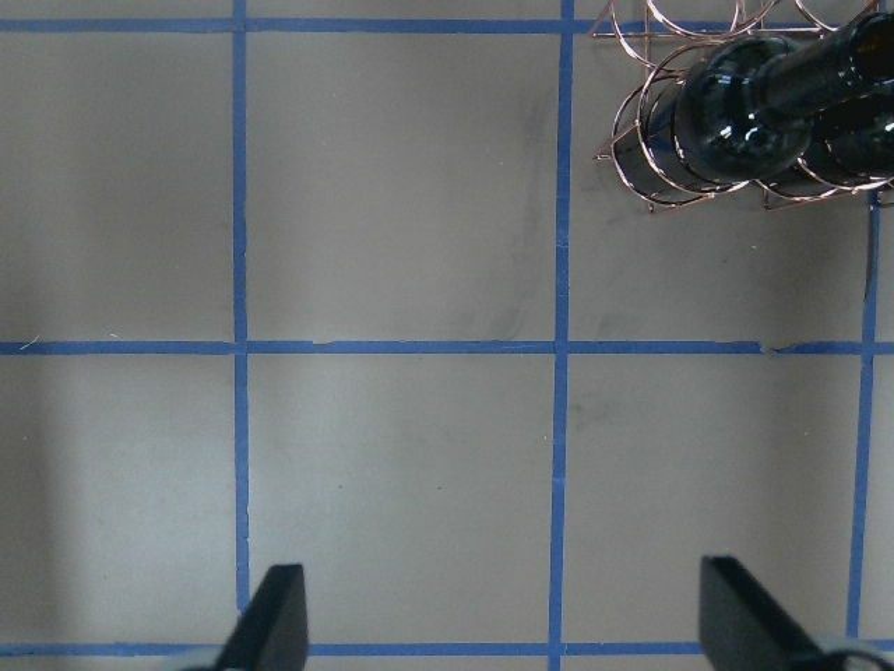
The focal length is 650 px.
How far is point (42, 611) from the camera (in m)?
0.502
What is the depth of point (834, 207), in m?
0.489
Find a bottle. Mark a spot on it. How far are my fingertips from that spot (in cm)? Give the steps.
Where the fingertips would meet: at (499, 574), depth ≈ 16.0 cm
Bottle: at (734, 125), depth ≈ 31.5 cm
Ahead = object depth - fingertip depth = 31.5 - 16.0 = 15.5 cm
Right of the fingertips ≈ 12.5 cm
Down from the fingertips ≈ -16.1 cm
Total distance = sqrt(ahead^2 + right^2 + down^2) = sqrt(15.5^2 + 12.5^2 + (-16.1)^2) = 25.6 cm
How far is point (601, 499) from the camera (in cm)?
50.1
